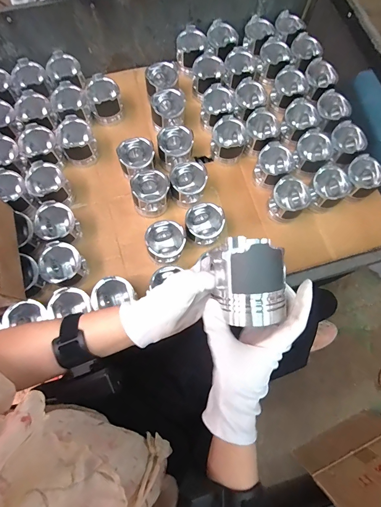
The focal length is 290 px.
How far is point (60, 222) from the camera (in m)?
0.60
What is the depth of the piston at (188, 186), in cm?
68.2
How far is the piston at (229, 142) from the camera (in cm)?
72.1
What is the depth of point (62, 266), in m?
0.58
